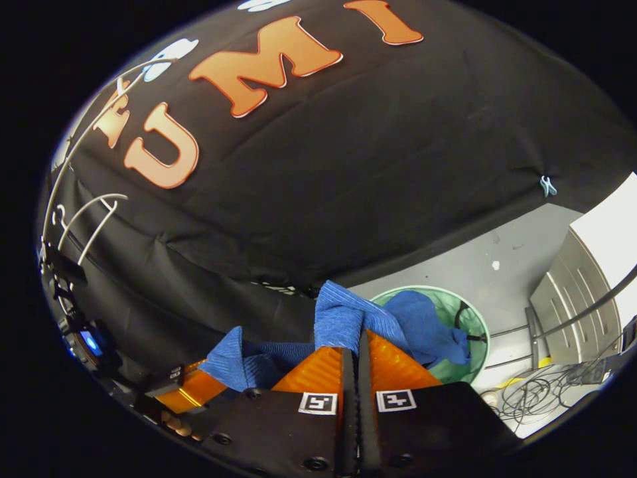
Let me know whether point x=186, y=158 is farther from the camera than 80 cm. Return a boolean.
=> False
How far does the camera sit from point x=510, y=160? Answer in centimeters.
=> Approx. 59.7 cm.
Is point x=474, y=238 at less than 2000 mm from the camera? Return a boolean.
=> True
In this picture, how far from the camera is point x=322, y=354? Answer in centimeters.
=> Approx. 10.2 cm.
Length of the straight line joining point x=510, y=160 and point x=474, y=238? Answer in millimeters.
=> Approx. 556 mm.
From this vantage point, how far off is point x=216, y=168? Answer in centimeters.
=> Approx. 61.9 cm.
